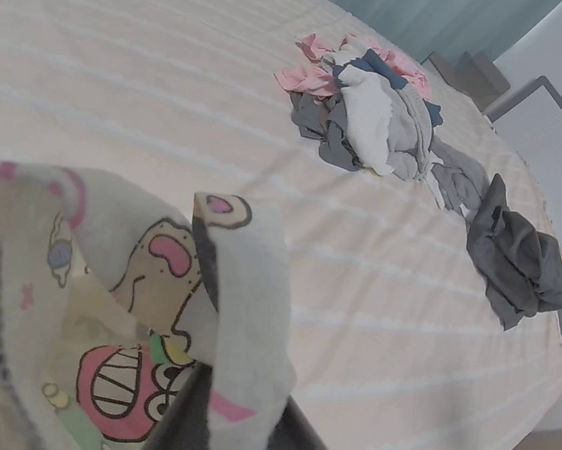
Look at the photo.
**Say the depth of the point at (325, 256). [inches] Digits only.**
13

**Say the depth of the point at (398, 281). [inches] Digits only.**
15

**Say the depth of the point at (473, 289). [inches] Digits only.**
21

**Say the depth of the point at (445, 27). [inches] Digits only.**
49

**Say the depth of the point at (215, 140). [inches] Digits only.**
13

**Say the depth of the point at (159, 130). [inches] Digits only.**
11

